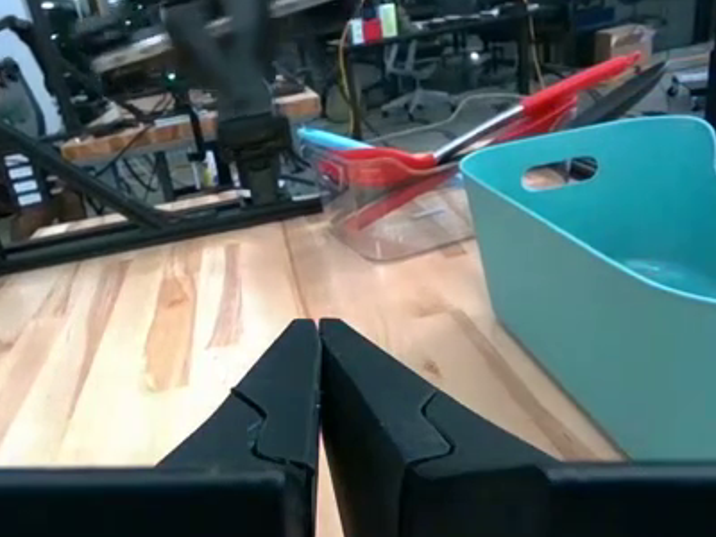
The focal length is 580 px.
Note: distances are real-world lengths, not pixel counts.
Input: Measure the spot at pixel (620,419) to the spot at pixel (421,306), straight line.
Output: ~189 millimetres
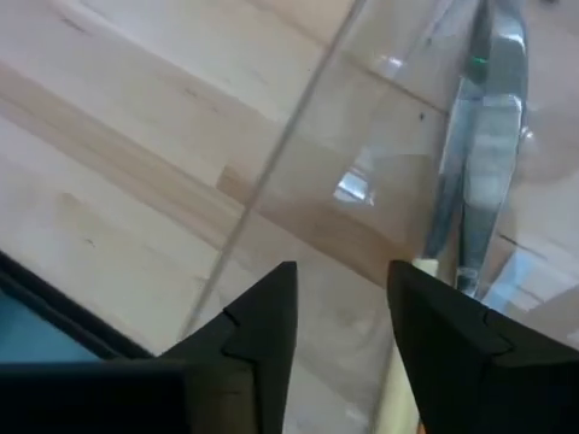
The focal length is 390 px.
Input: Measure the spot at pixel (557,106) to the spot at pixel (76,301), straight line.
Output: ~263 millimetres
